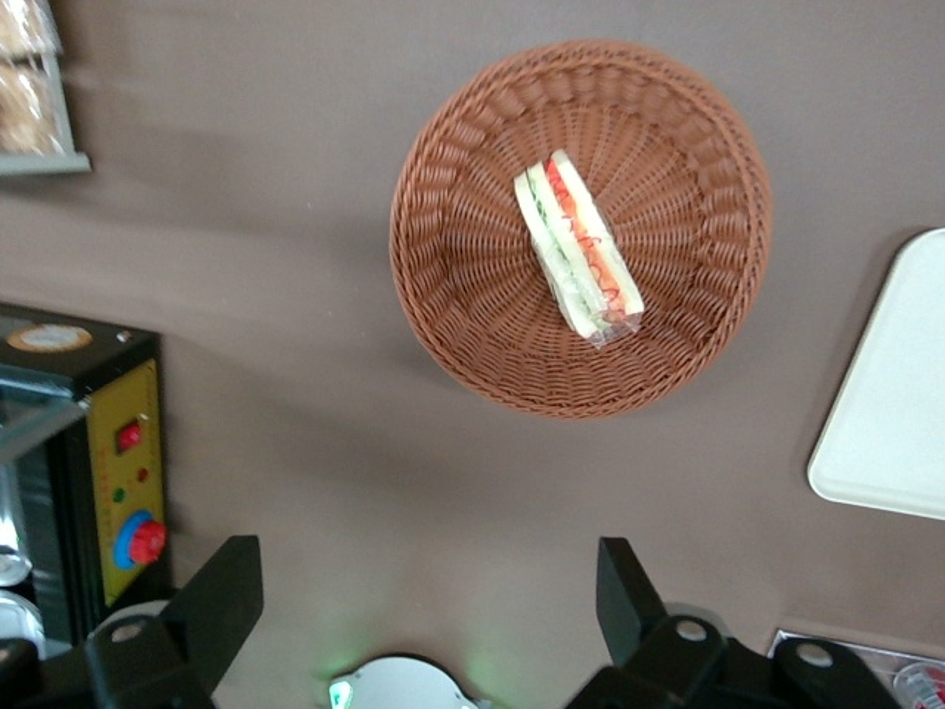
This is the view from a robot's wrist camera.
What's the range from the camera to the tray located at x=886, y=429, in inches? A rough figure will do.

21 in

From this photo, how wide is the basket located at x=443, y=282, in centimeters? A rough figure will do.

29 cm

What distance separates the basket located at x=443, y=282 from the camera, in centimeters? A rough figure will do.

51 cm

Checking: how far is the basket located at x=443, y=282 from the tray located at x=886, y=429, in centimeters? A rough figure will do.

43 cm

